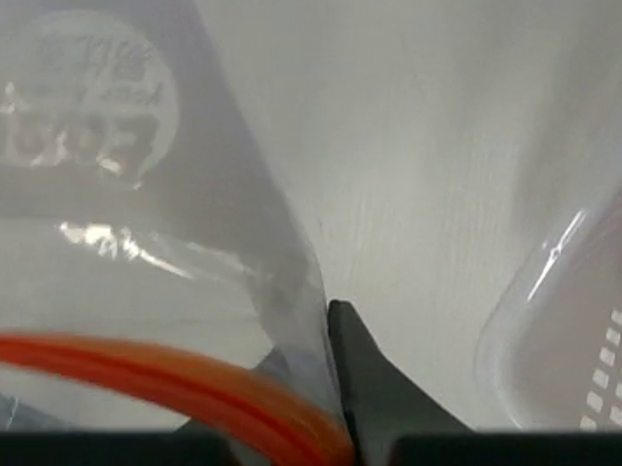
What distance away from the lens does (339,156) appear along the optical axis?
1.190ft

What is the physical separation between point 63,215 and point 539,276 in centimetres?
31.3

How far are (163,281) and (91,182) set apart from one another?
0.076m

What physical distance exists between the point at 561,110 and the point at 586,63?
2.3 cm

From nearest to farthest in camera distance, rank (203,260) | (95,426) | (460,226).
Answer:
(460,226) → (203,260) → (95,426)

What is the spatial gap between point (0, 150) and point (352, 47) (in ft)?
0.807

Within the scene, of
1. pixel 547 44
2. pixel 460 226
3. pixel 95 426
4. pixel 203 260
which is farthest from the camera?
pixel 95 426

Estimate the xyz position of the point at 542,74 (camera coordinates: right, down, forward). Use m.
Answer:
(0.105, -0.072, 0.306)

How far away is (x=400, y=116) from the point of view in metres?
0.341

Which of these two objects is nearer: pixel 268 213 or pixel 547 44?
pixel 547 44

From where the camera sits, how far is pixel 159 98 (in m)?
0.396

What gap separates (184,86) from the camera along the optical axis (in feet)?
1.272

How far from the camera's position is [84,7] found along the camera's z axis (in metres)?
0.397

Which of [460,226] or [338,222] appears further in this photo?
[338,222]

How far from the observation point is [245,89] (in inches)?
14.67

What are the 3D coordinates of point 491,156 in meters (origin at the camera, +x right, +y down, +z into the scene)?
(0.088, -0.037, 0.328)

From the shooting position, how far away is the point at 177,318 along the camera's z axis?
42.2 cm

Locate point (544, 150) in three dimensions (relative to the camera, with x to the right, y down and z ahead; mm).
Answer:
(110, -39, 317)

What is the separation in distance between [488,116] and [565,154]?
0.131ft

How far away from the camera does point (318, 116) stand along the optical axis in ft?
1.181

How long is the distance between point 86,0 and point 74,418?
31.4 cm

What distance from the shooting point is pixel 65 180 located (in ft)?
1.420
